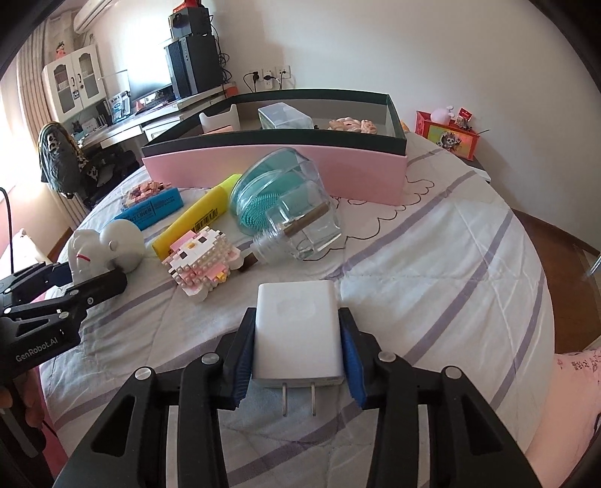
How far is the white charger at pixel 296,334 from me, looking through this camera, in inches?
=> Approximately 3.8 in
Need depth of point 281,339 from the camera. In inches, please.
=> Approximately 3.8 in
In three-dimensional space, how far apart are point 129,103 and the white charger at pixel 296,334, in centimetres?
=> Approximately 229.2 cm
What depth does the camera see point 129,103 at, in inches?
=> Approximately 49.7 in
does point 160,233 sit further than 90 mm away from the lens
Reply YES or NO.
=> YES
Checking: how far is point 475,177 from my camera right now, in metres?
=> Approximately 0.205 m
